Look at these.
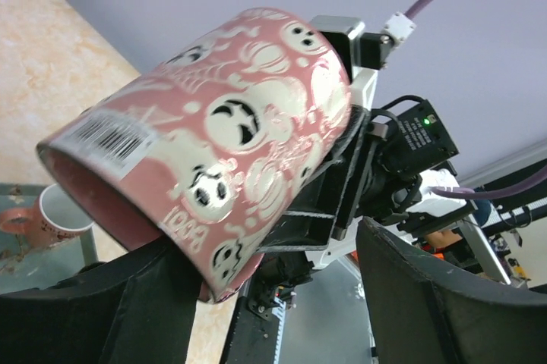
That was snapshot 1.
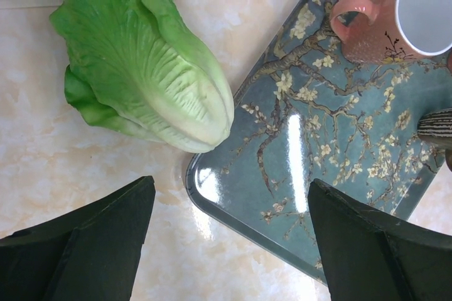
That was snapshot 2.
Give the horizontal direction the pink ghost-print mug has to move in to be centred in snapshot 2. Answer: left
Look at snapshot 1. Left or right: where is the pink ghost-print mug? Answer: left
